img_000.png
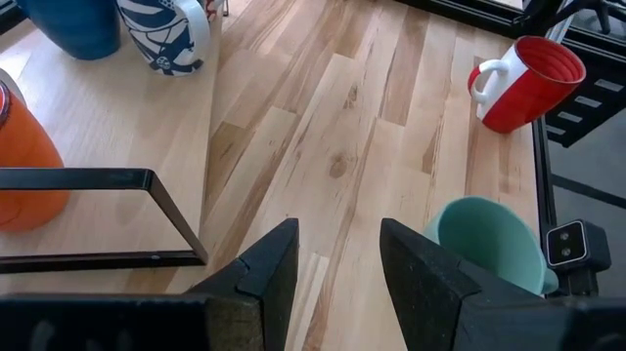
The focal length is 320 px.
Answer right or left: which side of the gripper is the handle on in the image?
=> Right
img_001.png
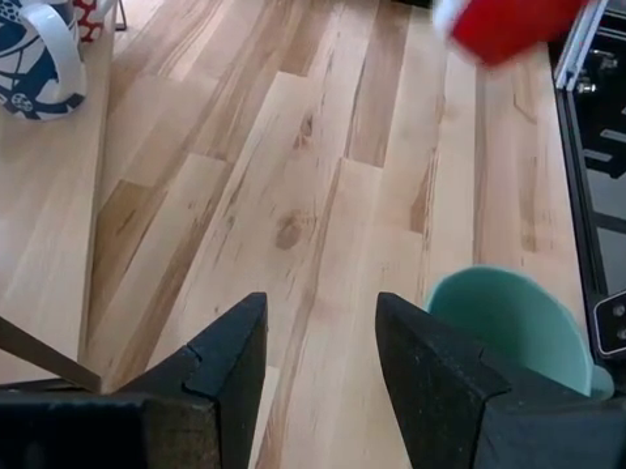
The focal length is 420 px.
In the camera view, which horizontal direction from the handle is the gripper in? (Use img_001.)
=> Right
